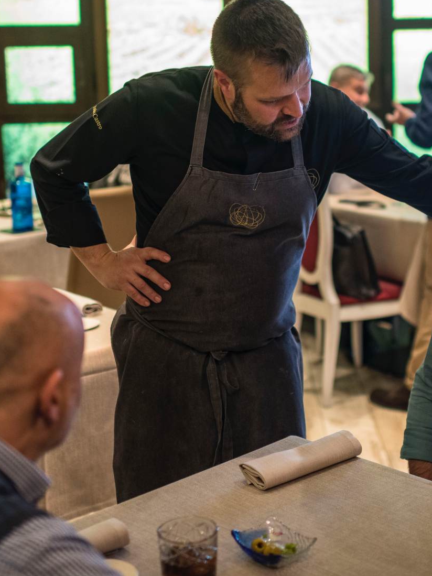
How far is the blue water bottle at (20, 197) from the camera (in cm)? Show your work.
Edge pixels: (19, 162), (22, 232)
Real span ≈ 28.8 cm
Span in the image = √((22 - 19)² + (232 - 162)²) = 70 px
Focal length ≈ 960 px
Distance from the camera = focal length × real span / span in the image = 960 × 28.8 / 70 = 395.0 cm
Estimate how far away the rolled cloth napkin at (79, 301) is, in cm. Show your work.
Edge pixels: (56, 290), (103, 307)
Real span ≈ 15.4 cm
Span in the image = √((103 - 56)² + (307 - 290)²) = 50 px
Distance from the camera = focal length × real span / span in the image = 960 × 15.4 / 50 = 295.7 cm
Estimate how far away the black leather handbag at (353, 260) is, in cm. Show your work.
Edge pixels: (350, 225), (360, 301)
Real span ≈ 33.8 cm
Span in the image = √((360 - 350)² + (301 - 225)²) = 77 px
Distance from the camera = focal length × real span / span in the image = 960 × 33.8 / 77 = 421.4 cm
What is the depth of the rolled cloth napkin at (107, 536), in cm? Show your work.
Edge pixels: (88, 542), (127, 527)
Real span ≈ 5.9 cm
Span in the image = √((127 - 88)² + (542 - 527)²) = 42 px
Distance from the camera = focal length × real span / span in the image = 960 × 5.9 / 42 = 134.9 cm
